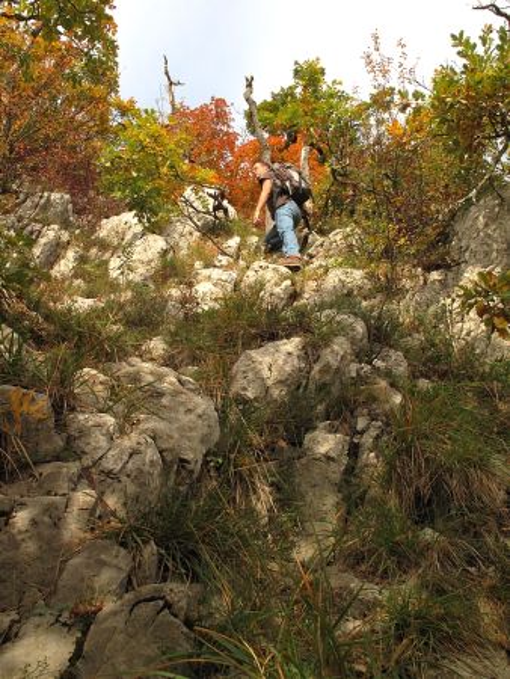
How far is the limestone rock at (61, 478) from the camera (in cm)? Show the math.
Edges: (36, 471), (81, 471)
True size: about 30.7 cm
Apparent size = 81 - 36 = 45 px
Focal length: about 530 px
Distance = focal length * true size / apparent size = 530 * 30.7 / 45 = 361.6 cm
